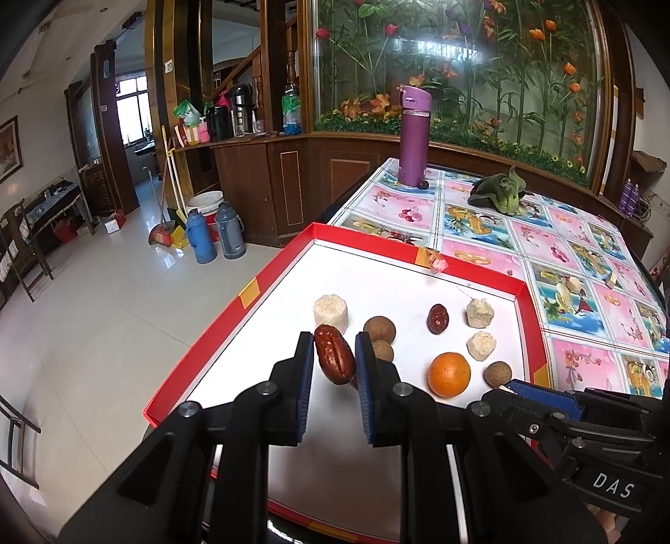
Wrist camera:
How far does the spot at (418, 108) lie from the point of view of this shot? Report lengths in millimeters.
408
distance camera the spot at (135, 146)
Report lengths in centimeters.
296.1
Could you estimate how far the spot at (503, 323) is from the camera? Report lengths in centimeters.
21.4
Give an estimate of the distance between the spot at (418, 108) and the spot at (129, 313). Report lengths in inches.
67.0
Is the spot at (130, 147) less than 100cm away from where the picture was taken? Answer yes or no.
No
